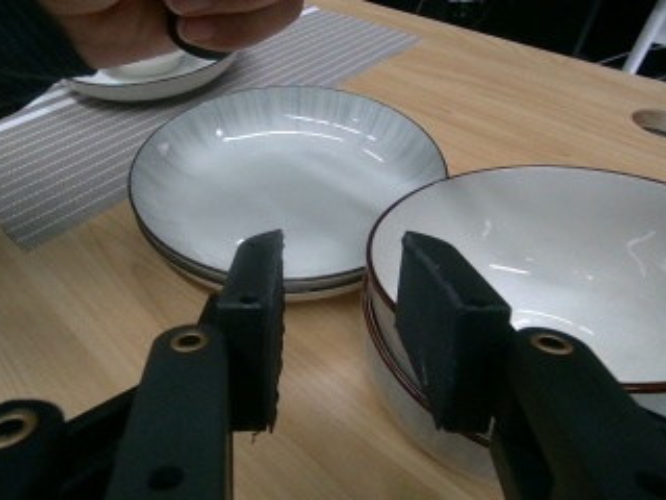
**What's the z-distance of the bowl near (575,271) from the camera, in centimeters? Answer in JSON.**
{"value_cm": 18.3}

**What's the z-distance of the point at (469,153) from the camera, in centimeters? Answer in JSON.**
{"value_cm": 34.9}

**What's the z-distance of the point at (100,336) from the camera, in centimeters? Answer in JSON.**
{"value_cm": 21.6}

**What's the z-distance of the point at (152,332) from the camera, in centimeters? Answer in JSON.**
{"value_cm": 22.0}

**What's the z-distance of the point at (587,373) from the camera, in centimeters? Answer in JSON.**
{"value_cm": 6.5}

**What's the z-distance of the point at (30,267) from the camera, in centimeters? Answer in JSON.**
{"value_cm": 24.5}

